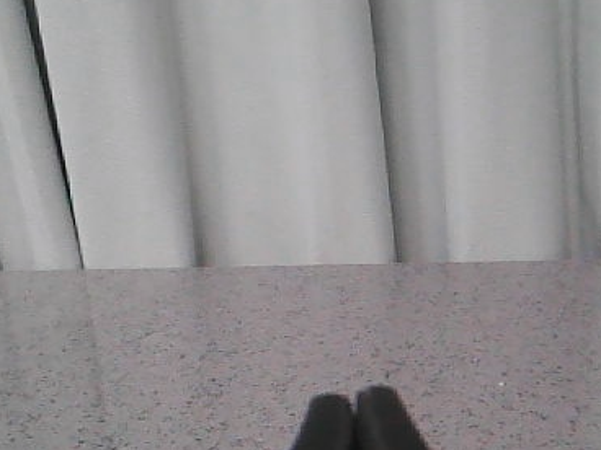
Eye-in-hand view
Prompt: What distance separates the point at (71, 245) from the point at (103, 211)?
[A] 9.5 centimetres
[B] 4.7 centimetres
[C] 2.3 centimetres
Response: B

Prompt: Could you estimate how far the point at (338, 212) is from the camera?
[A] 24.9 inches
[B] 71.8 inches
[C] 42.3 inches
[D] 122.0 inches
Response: A

